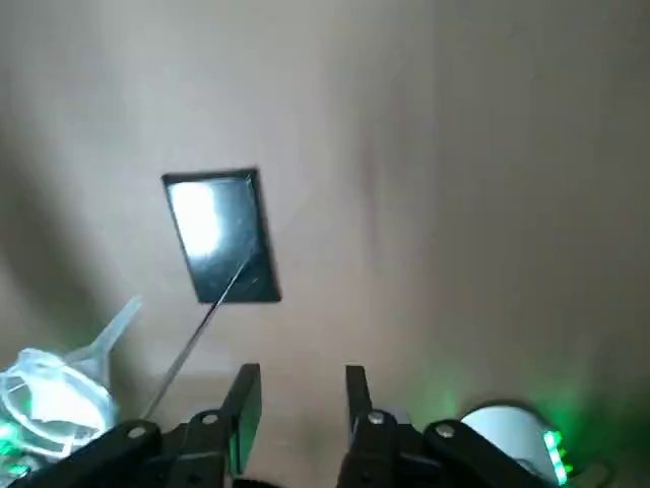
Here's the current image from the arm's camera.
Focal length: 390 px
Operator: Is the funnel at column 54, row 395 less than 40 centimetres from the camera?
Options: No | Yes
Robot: Yes
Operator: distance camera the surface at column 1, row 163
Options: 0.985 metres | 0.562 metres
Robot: 0.562 metres
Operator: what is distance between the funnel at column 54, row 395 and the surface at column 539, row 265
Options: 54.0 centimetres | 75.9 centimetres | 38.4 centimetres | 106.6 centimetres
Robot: 54.0 centimetres
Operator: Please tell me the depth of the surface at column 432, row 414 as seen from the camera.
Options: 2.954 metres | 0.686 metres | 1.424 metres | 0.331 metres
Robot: 0.686 metres
